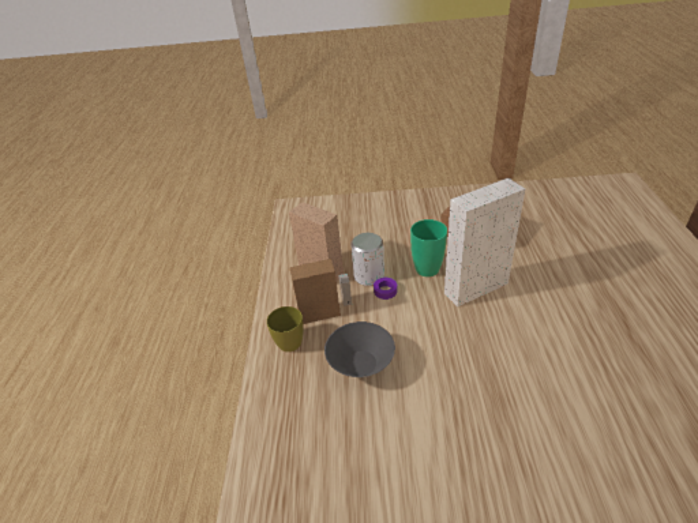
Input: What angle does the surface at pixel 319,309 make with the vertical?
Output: Approx. 0 degrees.
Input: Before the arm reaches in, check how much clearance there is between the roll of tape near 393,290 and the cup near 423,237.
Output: Approx. 6.5 centimetres.
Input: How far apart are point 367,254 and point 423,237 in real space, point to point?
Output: Approx. 16.5 centimetres.
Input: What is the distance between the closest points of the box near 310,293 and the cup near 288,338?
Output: Approx. 1.8 centimetres.
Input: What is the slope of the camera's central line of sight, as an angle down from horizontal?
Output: Approx. 40 degrees.
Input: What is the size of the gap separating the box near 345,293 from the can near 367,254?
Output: Approx. 4.4 centimetres.
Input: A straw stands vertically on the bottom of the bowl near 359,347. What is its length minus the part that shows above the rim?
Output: Approx. 4.9 centimetres.
